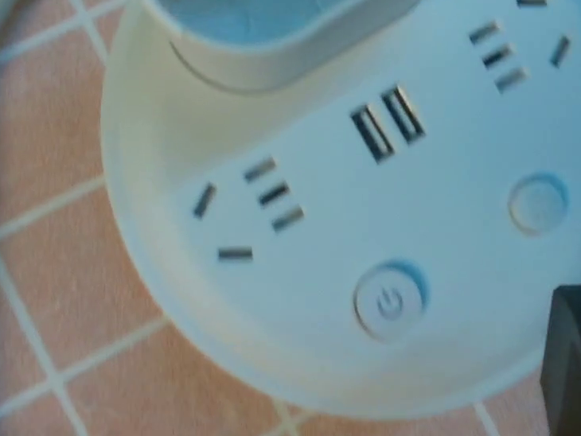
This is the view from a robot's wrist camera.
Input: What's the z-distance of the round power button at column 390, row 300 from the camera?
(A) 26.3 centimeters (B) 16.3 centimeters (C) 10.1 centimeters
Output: B
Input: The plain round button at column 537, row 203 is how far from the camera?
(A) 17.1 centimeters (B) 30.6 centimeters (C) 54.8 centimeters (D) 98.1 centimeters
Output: A
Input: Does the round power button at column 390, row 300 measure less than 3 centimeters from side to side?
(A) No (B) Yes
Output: B
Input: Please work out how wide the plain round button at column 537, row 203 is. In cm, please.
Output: 1.4 centimeters.
